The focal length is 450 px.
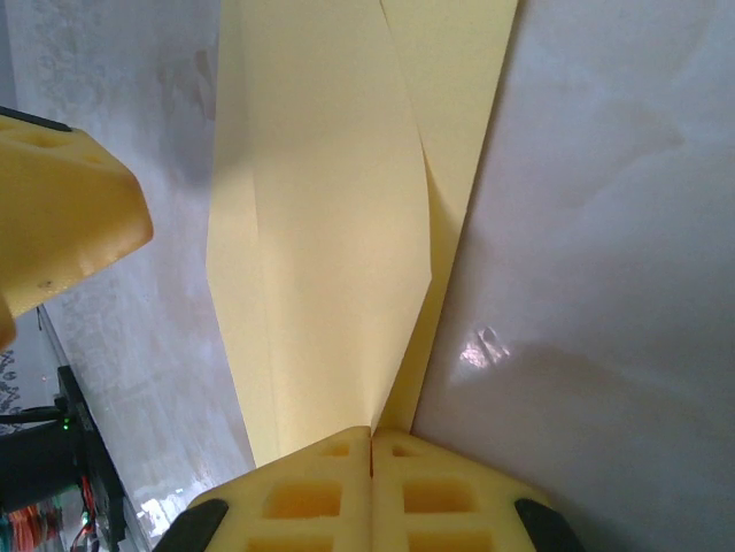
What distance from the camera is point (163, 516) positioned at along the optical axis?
0.25 m

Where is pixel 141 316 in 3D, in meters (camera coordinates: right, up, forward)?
(-0.114, -0.018, 0.226)

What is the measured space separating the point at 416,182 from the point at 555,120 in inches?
1.02

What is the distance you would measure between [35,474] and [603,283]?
17.63 inches

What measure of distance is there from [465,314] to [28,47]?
479 millimetres

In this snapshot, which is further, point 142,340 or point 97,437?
point 97,437

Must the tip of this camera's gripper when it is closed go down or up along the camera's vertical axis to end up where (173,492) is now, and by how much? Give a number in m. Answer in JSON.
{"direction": "down", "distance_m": 0.071}

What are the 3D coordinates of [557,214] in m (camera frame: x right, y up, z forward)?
(0.026, 0.009, 0.062)

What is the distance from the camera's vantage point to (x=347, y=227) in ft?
0.31

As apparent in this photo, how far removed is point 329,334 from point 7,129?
8.7cm

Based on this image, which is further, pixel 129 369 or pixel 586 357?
pixel 129 369

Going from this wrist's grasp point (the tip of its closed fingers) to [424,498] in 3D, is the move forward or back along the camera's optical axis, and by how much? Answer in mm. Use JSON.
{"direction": "back", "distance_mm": 21}

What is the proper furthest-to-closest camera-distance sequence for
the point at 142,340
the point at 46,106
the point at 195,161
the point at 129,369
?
the point at 46,106, the point at 129,369, the point at 142,340, the point at 195,161

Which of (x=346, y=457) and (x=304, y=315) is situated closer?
(x=346, y=457)

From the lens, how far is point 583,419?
63 mm

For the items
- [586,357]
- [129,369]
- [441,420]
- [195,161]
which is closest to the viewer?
[586,357]

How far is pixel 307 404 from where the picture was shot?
115 millimetres

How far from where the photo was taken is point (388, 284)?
0.09 m

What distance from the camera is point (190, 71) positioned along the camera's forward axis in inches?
5.70

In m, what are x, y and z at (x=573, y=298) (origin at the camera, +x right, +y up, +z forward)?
(0.028, -0.002, 0.062)

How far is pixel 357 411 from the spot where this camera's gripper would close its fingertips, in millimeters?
10

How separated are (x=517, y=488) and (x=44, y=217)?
0.11 meters

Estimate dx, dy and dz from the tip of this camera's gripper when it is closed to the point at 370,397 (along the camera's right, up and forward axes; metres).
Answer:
(0.000, 0.011, 0.002)

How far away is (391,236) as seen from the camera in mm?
86

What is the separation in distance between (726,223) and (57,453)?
0.46 meters

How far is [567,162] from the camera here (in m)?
0.06

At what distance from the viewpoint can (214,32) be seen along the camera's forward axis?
5.06 inches
